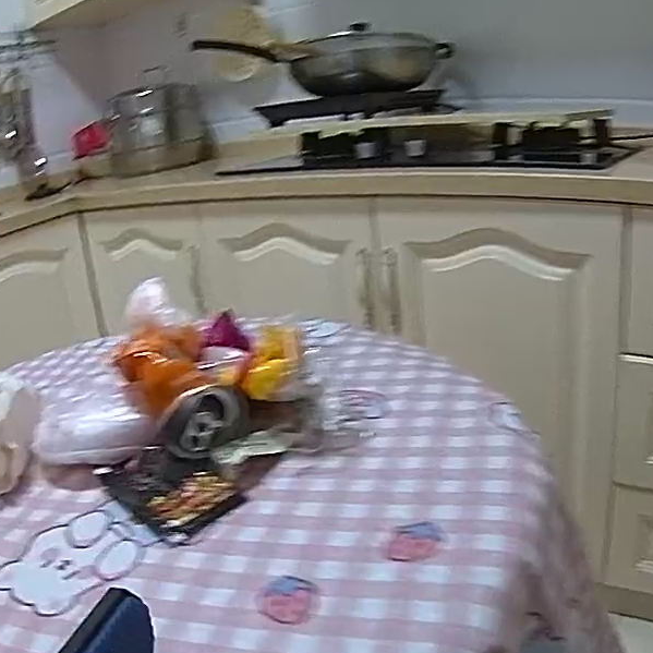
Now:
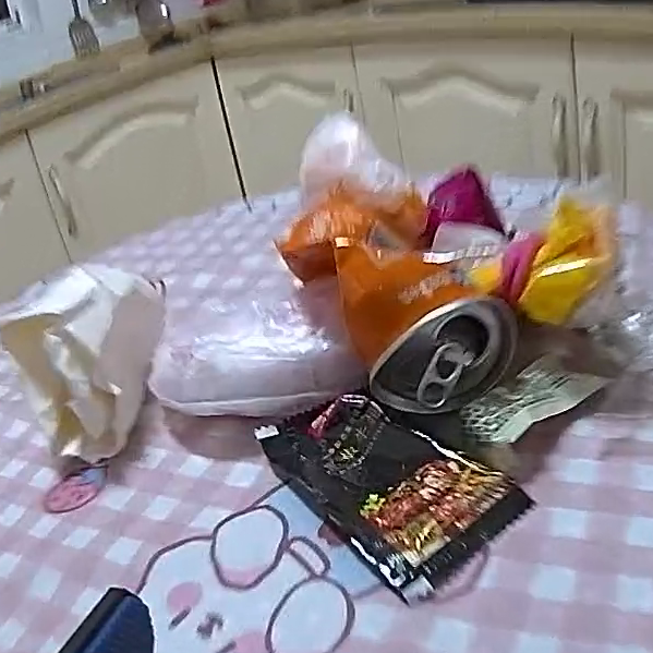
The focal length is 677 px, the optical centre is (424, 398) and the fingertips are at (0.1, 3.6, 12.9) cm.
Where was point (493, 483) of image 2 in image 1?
[224, 487]
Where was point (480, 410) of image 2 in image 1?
[220, 450]
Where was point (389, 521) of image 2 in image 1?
[165, 508]
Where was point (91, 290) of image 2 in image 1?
out of view
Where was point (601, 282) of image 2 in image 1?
[290, 373]
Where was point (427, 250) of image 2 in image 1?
[199, 361]
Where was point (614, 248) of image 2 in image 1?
[299, 352]
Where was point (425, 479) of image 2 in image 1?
[186, 486]
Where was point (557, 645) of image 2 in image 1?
[246, 560]
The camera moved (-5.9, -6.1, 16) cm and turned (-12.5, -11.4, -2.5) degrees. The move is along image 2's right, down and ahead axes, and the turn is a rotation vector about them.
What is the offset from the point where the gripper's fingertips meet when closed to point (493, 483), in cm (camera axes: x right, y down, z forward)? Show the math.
Same point in image 1: (224, 487)
Lens distortion: small
With the camera's turn undone = (224, 487) rotated by (12.5, 11.4, 2.5) degrees = (365, 332)
Disparity in y = 332 - 483 = -151 px
Pixels from centre = 332 - 398 = -66 px
Depth = (focal length · move down - pixels from centre · move ahead) / disparity = (677 · (-6.1) - (-66) · 16) / (-151) = (-4129.7 - (-1056)) / (-151) = -3073.7 / (-151) = 20.4 cm
Right of the camera = (x - centre x) · depth / focal length = (493 - 424) · 20.4 / 677 = 2.1 cm
Down from the camera = (y - centre y) · depth / focal length = (483 - 398) · 20.4 / 677 = 2.6 cm
Offset = (right, down, depth) - fingertips = (2.1, 2.6, 20.4) - (0.1, 3.6, 12.9) = (2.0, -1.0, 7.5) cm
Would closing now pinch that exact spot? no
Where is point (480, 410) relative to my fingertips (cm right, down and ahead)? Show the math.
Same point in image 1: (220, 450)
Lens distortion: too large to triangulate
Depth ≈ 22.9 cm
Right of the camera = (x - centre x) · depth / focal length = (480 - 424) · 22.9 / 677 = 1.9 cm
Down from the camera = (y - centre y) · depth / focal length = (410 - 398) · 22.9 / 677 = 0.4 cm
Offset = (right, down, depth) - fingertips = (1.9, 0.4, 22.9) - (0.1, 3.6, 12.9) = (1.8, -3.2, 10.0) cm
Would closing now pinch that exact spot? no
